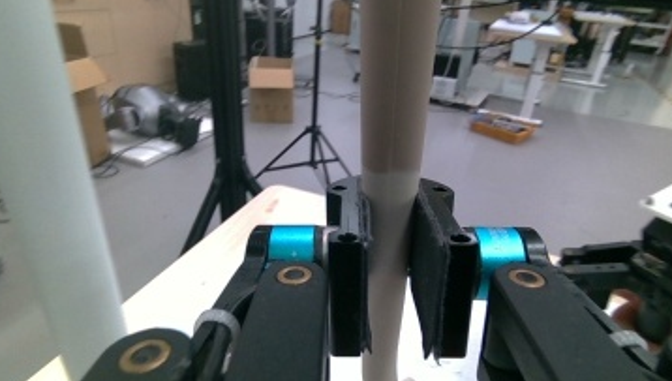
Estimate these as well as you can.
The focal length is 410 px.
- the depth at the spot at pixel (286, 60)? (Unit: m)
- about 2.741m
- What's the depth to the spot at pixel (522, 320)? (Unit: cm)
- about 6.1cm
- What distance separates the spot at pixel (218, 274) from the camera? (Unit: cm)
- about 50.9cm
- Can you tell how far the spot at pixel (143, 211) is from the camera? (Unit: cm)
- about 172.5cm
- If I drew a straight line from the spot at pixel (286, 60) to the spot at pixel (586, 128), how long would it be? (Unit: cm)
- about 236.5cm
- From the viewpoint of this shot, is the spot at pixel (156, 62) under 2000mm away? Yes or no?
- no
